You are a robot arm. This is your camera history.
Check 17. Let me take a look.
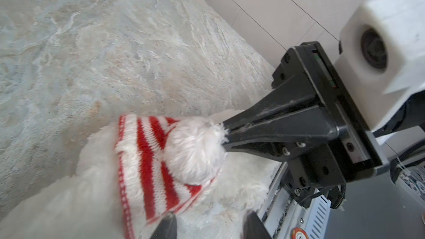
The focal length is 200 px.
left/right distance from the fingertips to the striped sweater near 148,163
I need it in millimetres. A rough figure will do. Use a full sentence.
Measured sideways from the fingers, the position of the striped sweater near 148,163 is 40 millimeters to the left.
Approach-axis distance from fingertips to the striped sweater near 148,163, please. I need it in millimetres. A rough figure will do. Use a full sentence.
The striped sweater near 148,163 lies ahead of the gripper tips, along the gripper axis, by 47 millimeters.
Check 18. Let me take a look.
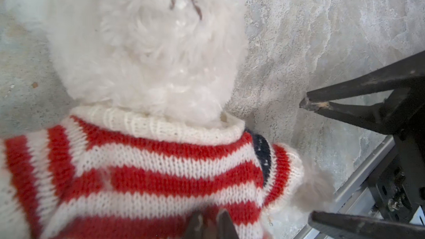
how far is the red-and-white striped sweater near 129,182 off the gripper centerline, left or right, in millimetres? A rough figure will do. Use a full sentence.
I need to move sideways to line up with the red-and-white striped sweater near 129,182, and the move is 30 millimeters to the left.
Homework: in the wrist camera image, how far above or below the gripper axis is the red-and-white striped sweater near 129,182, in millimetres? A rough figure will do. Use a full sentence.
Seen from the wrist camera, the red-and-white striped sweater near 129,182 sits off the gripper axis vertically, at 27 millimeters up.
